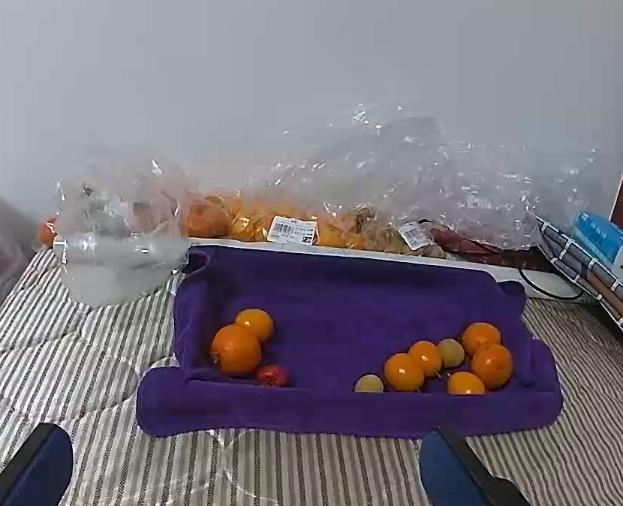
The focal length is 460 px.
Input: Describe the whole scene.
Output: A purple cloth with raised edges is laid out on a striped, quilted surface, with two groups of small round items, mostly orange fruit, on it. Behind it, clear plastic bags, some holding more orange fruit, sit against a plain pale wall. Two dark gripper fingers show at the bottom of the picture.
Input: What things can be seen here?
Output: There are orange fruits, a small red item, two small brownish round items, a purple cloth, clear plastic bags with white labels, a dark cable, a checked item, a blue item, striped bedding and two gripper fingers.
Input: which one is more distant point [610, 447] or the purple towel seen at [350, 306]
Output: purple towel seen at [350, 306]
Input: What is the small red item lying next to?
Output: The small red item is next to a large orange fruit, near the left end of the purple cloth.
